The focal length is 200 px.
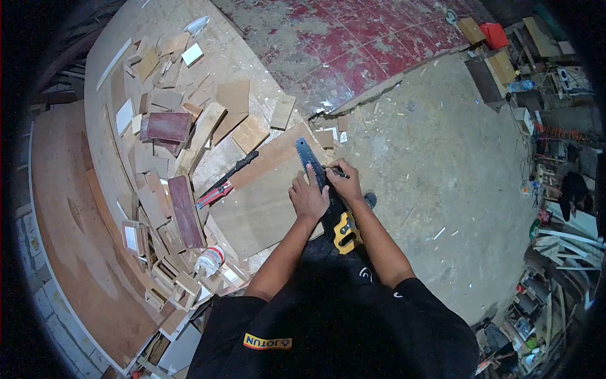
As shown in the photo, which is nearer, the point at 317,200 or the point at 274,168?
the point at 317,200

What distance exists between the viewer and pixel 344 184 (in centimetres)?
53.3

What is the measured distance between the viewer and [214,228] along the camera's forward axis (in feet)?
2.173

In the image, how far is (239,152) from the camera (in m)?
0.604

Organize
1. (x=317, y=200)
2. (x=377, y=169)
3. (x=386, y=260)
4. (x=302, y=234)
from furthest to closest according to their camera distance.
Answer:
1. (x=377, y=169)
2. (x=317, y=200)
3. (x=302, y=234)
4. (x=386, y=260)

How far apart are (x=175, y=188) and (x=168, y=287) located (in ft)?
1.573

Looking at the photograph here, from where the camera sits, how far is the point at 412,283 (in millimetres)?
350

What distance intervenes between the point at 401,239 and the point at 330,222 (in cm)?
111.8

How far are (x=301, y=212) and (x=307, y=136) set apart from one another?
9.58 inches

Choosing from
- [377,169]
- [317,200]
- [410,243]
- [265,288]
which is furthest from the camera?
[410,243]

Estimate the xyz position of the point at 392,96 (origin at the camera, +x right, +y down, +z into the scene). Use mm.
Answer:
(568, -713, 1183)

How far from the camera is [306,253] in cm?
58.9

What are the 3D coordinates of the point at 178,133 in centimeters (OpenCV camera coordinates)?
(-44.9, -20.7, 50.4)

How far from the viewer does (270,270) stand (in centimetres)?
42.1

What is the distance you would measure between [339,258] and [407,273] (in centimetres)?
21.1

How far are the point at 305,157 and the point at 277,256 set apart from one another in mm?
307

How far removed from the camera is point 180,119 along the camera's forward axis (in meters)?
0.491

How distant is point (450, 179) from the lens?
1359 millimetres

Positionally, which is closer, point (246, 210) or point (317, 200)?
point (317, 200)

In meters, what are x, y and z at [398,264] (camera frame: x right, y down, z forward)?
(0.203, 0.163, 0.413)

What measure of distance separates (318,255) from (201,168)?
51.0 cm

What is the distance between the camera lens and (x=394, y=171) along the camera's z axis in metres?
1.343

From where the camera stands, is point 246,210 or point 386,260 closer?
point 386,260
